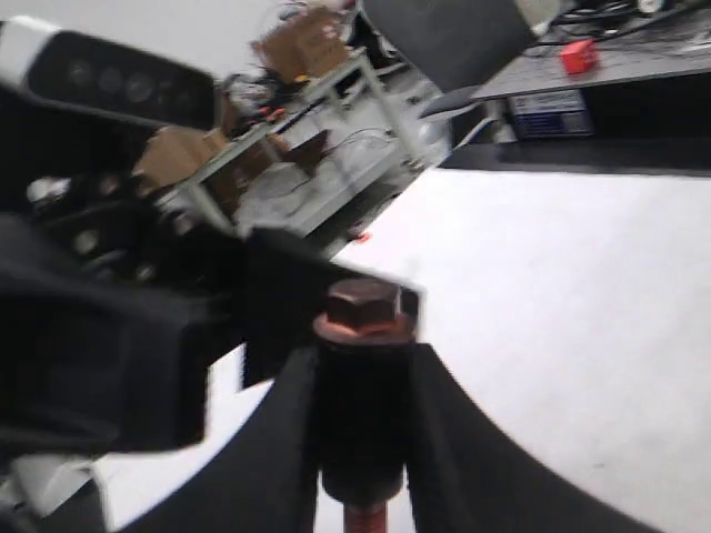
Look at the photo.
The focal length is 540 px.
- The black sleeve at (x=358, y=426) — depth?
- About 4.1 in.
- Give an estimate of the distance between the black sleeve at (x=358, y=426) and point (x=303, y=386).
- About 0.5 in.
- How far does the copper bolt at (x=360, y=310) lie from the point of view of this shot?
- About 4.2 in.
